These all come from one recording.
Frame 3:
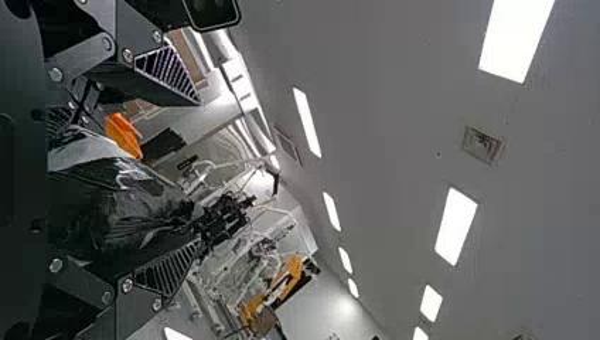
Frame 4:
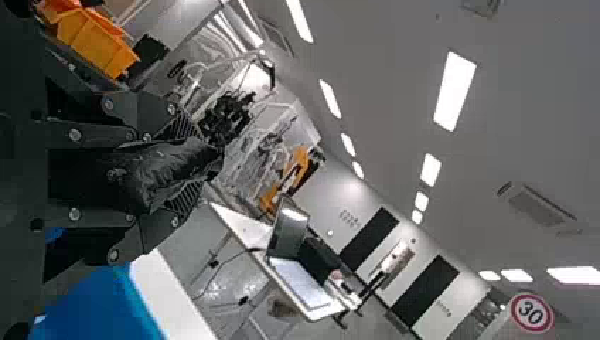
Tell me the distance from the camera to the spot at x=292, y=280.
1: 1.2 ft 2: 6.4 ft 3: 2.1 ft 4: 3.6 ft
4
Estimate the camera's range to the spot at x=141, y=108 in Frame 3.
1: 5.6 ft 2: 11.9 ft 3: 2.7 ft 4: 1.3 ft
2
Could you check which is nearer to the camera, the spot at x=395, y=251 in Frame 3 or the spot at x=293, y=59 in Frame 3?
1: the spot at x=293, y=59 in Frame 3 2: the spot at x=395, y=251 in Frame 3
1
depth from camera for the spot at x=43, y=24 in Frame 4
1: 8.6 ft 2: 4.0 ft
2
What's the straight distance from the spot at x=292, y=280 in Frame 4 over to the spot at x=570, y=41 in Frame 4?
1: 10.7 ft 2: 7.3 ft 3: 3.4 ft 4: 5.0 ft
2
